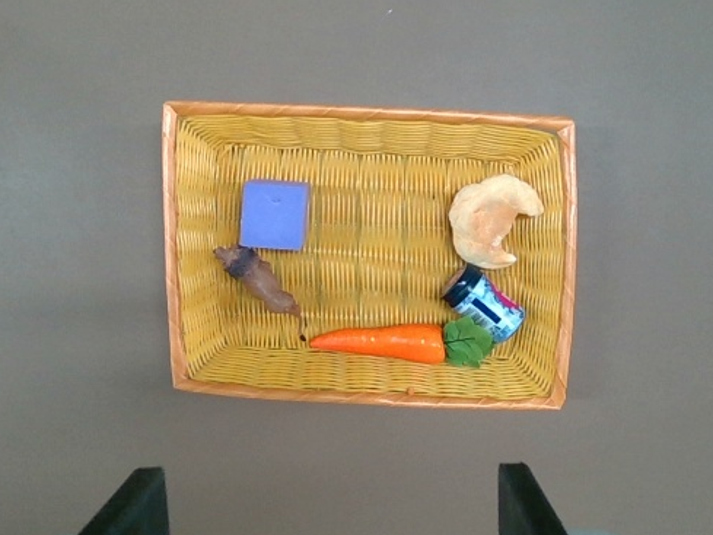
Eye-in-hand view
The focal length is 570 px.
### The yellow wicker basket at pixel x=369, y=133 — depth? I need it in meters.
The yellow wicker basket at pixel x=369, y=133 sits about 0.551 m away.

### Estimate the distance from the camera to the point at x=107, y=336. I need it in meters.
Roughly 0.627 m.

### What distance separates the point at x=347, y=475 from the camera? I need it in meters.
Somewhere near 0.629 m.

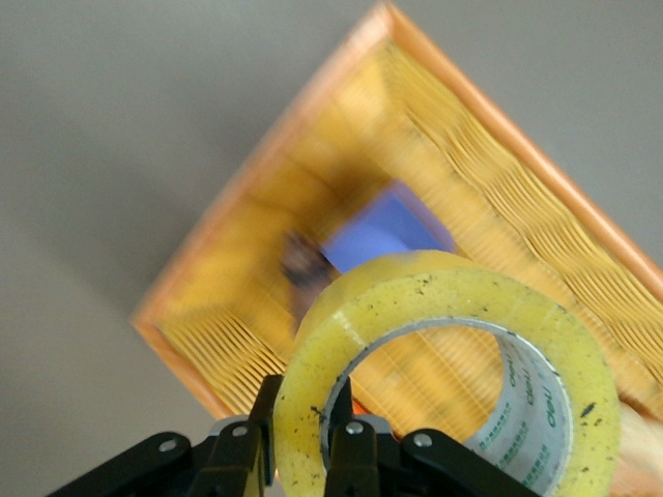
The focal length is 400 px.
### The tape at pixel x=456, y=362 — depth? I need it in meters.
The tape at pixel x=456, y=362 sits about 0.319 m away.

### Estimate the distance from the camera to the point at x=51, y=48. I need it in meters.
Roughly 0.350 m.

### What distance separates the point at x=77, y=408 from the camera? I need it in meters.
Somewhere near 0.411 m.

